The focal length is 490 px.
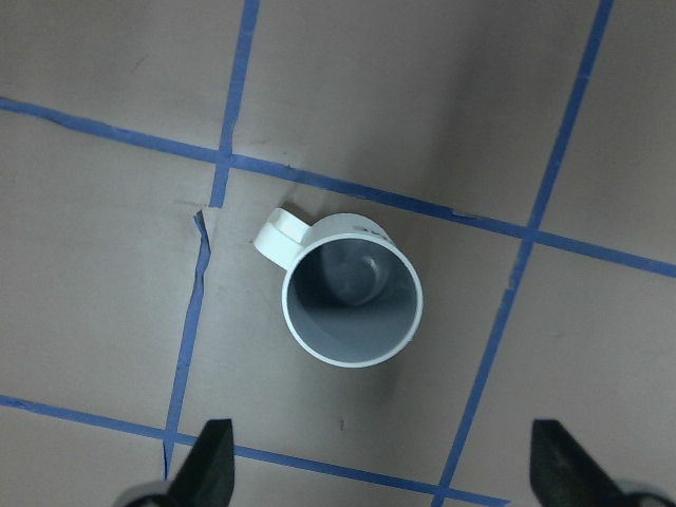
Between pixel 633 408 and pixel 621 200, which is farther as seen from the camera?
pixel 633 408

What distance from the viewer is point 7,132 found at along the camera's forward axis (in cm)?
35.0

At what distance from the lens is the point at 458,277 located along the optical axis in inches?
15.28

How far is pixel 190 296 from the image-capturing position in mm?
384

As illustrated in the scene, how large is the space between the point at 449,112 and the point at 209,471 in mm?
306

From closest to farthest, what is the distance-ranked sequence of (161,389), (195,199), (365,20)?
(365,20)
(195,199)
(161,389)

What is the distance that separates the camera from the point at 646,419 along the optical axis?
0.425 meters

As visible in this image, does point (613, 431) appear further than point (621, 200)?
Yes

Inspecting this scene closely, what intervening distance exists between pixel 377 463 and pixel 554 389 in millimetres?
163

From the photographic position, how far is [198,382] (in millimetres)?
401

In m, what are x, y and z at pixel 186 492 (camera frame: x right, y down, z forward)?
(-0.035, 0.053, 0.110)

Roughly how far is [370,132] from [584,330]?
0.238m

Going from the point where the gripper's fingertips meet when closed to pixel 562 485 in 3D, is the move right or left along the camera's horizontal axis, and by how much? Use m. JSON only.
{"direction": "right", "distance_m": 0.044}

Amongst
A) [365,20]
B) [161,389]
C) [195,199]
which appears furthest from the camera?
[161,389]

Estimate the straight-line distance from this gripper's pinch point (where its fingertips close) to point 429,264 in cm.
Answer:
23.7

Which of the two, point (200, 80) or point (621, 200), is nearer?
point (200, 80)

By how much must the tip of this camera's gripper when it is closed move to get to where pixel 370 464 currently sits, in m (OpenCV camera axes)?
(0.013, 0.124, 0.265)

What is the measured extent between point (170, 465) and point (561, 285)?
1.176 feet

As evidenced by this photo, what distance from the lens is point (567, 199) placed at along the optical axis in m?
0.376

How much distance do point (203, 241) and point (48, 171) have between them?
0.399 feet

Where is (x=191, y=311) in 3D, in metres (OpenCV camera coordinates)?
(-0.118, 0.044, 0.386)

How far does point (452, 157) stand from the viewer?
0.365m

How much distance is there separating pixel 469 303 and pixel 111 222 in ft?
0.932

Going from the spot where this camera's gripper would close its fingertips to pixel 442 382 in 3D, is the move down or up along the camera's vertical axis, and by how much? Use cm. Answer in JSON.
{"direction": "down", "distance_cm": 4.9}

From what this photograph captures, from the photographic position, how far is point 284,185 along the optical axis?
0.366 m

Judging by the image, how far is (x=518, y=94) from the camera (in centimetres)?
35.7

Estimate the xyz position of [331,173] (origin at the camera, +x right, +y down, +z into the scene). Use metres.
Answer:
(-0.007, -0.061, 0.366)
